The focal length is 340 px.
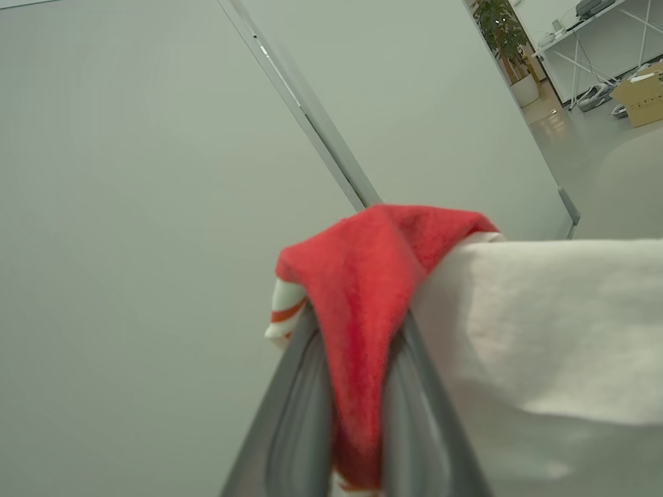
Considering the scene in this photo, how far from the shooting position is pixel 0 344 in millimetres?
361

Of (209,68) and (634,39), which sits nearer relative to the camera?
(209,68)

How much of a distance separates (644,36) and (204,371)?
4.194 meters

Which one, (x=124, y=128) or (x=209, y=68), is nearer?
(x=124, y=128)

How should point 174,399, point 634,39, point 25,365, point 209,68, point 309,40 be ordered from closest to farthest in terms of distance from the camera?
1. point 25,365
2. point 174,399
3. point 209,68
4. point 309,40
5. point 634,39

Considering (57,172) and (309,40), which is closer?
(57,172)

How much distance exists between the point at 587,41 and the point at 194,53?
4.055m

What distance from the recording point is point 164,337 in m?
0.456

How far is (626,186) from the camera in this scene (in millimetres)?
839

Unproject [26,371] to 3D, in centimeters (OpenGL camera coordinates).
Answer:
(-33.5, -13.5, -36.9)

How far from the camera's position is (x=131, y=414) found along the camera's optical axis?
1.380 ft

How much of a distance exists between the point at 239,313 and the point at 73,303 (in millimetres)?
208

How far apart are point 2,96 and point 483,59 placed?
4.166ft

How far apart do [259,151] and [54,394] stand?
1.428 feet

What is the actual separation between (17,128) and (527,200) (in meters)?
1.270

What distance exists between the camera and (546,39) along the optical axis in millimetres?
3153

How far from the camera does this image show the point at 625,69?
2876 mm

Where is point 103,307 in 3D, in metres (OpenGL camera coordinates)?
(-0.280, -0.073, -0.421)

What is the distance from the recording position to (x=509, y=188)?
1.047 metres

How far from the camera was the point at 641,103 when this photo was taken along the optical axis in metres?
1.971

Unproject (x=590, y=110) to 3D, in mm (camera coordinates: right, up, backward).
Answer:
(2363, 1256, -2822)

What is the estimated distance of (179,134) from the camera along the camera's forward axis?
508mm

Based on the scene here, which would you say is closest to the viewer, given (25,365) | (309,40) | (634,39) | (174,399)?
(25,365)
